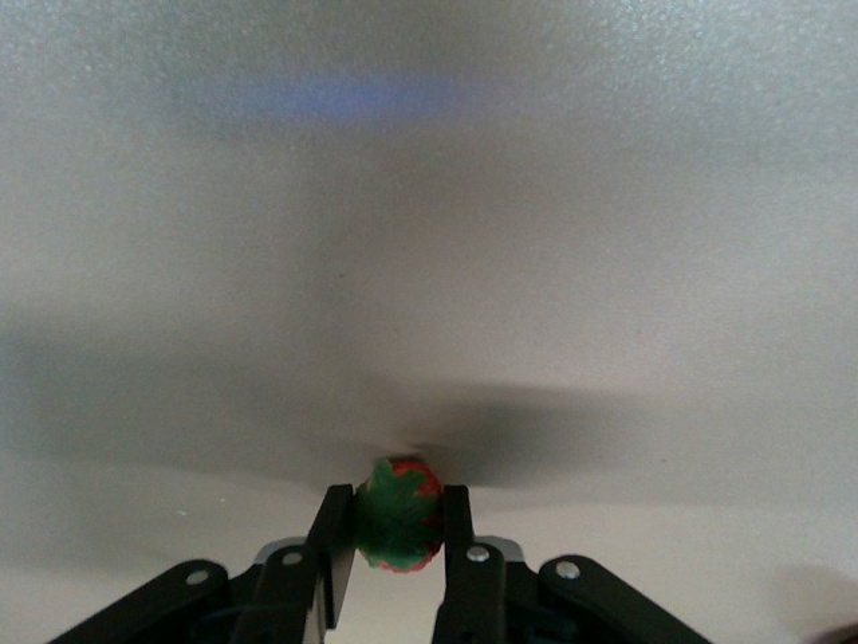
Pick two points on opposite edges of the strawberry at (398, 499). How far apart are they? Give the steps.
Real size ≈ 3.2 cm
Edges: (398, 456), (398, 572)
Size in the image = 572 - 456 = 116 px
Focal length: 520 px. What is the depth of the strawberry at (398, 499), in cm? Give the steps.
Depth = focal length × real size / size in the image = 520 × 3.2 / 116 = 14.3 cm
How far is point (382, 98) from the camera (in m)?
0.111
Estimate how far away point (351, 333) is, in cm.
14.1
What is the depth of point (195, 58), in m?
0.110
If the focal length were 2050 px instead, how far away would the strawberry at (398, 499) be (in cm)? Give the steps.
Depth = focal length × real size / size in the image = 2050 × 3.2 / 116 = 56.6 cm
